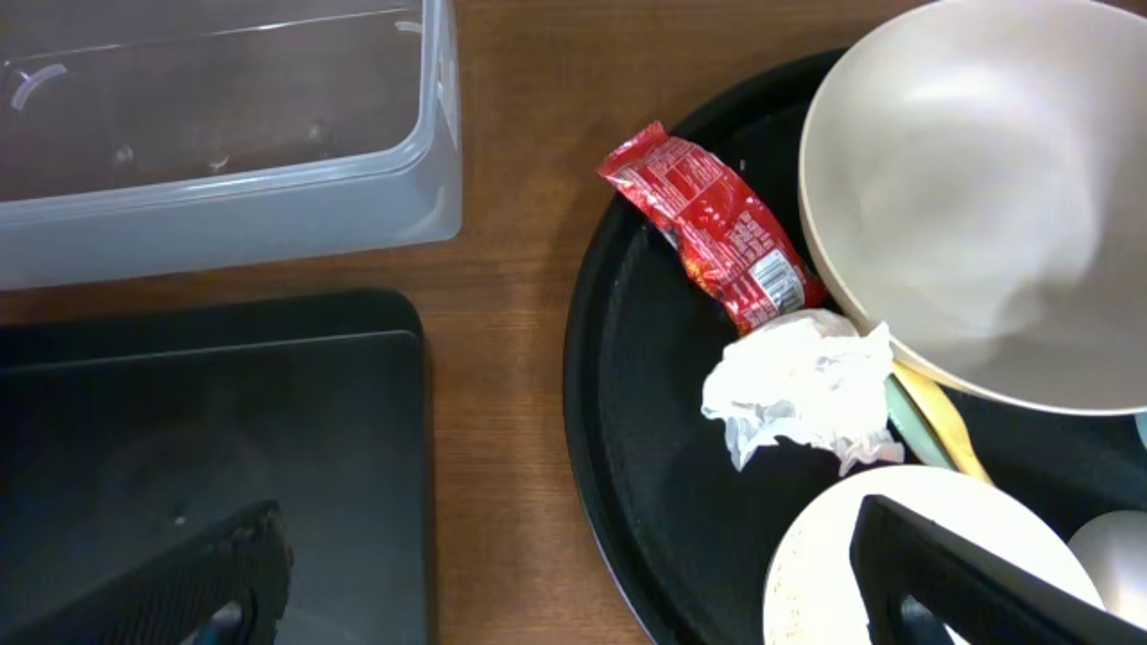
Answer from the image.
Question: What is the true length of the red sachet wrapper near (x=694, y=197), not its size in pixels?
Answer: 11.3 cm.

Question: How far does the white tissue near (x=794, y=384) sit from the red sachet wrapper near (x=694, y=197)?
Answer: 9.7 cm.

Question: distance from camera to the red sachet wrapper near (x=694, y=197)?
Answer: 27.6 cm.

Question: The red sachet wrapper near (x=694, y=197) less wide than 2.5 cm? True or false?
Answer: False.

Question: Depth reading at the white tissue near (x=794, y=384)?
Answer: 24.7 cm.

